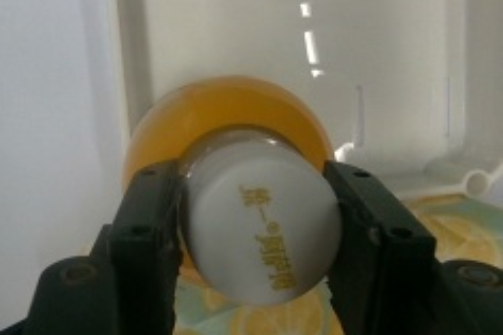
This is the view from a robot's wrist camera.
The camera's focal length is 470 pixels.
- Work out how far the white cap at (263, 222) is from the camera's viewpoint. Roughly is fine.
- The camera is 9 centimeters from the white cap at (263, 222).
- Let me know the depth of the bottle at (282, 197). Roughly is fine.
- Looks like 9 centimeters.
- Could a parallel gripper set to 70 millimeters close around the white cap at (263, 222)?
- yes
